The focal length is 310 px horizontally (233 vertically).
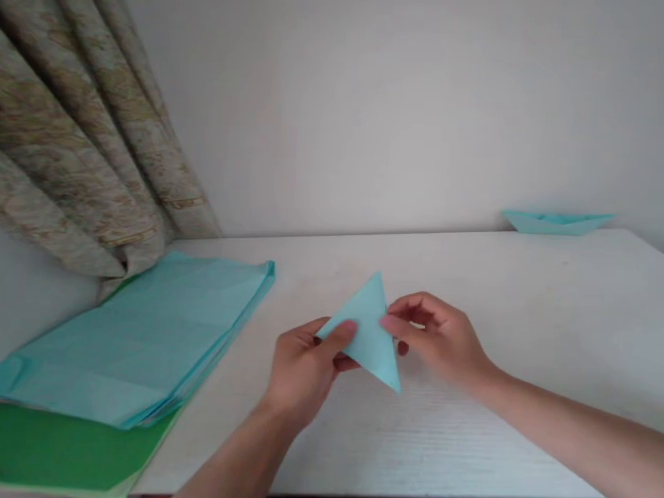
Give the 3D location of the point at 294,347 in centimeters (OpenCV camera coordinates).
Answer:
(-3.3, 12.2, 31.8)

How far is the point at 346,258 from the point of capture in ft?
1.840

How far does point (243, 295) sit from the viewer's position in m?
0.487

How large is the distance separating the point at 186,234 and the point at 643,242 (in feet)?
2.778

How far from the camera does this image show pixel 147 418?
0.357 m

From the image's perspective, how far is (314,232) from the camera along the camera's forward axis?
718mm

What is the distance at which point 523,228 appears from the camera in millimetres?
564

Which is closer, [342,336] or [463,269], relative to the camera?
[342,336]

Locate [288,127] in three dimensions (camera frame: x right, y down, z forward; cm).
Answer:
(-9.2, -34.1, 63.7)

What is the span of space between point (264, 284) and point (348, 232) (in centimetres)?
26.2

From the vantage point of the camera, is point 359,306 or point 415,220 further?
point 415,220

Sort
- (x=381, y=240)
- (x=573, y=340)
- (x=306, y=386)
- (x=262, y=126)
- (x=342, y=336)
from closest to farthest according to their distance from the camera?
(x=306, y=386) < (x=342, y=336) < (x=573, y=340) < (x=381, y=240) < (x=262, y=126)

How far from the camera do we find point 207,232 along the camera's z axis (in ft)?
2.084

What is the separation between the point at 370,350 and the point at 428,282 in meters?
0.190

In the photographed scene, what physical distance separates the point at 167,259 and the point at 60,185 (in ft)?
0.792

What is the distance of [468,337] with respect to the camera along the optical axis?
289 mm

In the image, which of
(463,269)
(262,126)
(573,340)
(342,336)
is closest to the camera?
(342,336)

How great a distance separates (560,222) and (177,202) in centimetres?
70.3

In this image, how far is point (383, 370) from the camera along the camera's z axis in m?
0.311

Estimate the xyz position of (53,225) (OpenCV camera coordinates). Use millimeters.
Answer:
(-304, -38, 378)

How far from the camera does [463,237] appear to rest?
1.920ft

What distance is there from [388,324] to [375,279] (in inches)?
2.42

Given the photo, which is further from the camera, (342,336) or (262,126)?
(262,126)
